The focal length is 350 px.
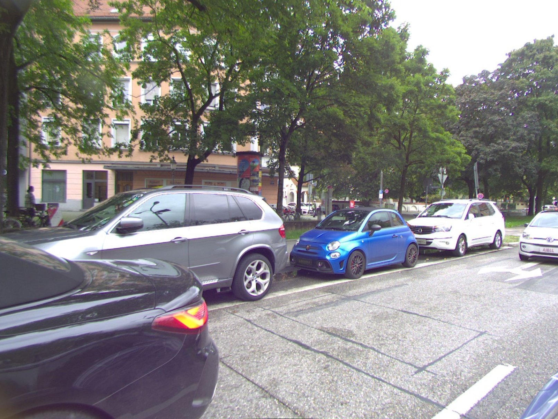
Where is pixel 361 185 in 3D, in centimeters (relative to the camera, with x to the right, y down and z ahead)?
(1120, -316, 4679)

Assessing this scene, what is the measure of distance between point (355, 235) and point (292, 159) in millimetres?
10041

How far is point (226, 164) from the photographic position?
3009 cm

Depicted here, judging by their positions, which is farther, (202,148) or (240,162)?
(240,162)

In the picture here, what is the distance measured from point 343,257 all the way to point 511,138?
29.2 m

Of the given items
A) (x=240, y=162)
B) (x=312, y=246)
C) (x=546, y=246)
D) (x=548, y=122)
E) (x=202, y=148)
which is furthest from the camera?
(x=548, y=122)

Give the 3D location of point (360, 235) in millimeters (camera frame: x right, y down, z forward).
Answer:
(1757, 530, 7432)

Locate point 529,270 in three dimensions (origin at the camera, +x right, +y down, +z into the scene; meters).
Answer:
(5.92, 1.39, 8.09)

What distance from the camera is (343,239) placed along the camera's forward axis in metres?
7.21

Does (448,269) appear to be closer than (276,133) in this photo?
Yes

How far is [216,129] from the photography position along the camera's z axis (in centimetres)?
1288

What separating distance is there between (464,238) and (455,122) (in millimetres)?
23824

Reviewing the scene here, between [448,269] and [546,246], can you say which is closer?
[448,269]

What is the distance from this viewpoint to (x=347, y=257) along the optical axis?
7.10m

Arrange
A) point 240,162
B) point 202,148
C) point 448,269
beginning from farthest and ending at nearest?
1. point 240,162
2. point 202,148
3. point 448,269

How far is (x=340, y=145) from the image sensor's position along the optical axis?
1564 cm

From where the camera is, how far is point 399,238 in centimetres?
827

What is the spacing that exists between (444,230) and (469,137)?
22829 mm

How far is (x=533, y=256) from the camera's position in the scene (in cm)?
977

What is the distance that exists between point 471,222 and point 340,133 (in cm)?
525

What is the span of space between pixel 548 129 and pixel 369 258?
32052mm

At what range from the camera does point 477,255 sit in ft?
34.9

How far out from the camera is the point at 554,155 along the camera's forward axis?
32.8 meters
